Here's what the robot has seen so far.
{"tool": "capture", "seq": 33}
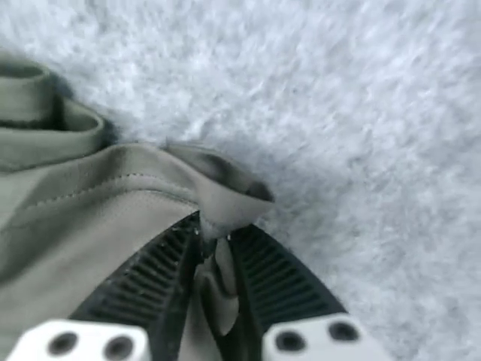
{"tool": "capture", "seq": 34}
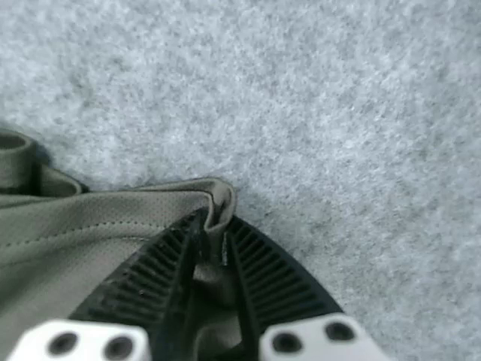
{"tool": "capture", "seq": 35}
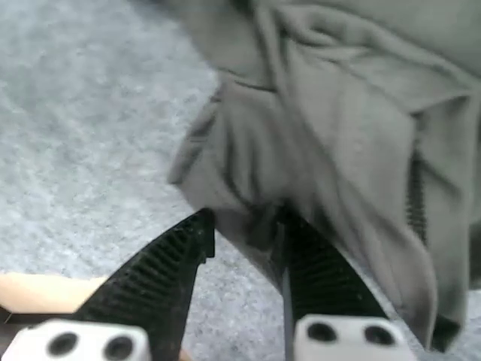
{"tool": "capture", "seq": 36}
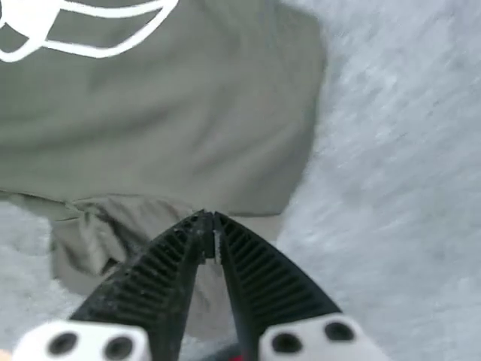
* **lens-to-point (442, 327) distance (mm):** 272
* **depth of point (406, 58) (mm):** 199
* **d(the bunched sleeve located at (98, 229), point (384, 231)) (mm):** 190
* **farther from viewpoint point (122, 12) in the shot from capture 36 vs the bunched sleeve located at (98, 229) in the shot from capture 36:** bunched sleeve located at (98, 229) in the shot from capture 36
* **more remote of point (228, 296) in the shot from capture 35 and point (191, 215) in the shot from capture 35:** point (228, 296) in the shot from capture 35
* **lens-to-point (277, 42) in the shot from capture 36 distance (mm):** 191
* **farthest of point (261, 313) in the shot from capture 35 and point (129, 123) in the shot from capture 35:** point (261, 313) in the shot from capture 35
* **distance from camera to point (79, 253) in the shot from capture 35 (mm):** 152
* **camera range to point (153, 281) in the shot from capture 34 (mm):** 94
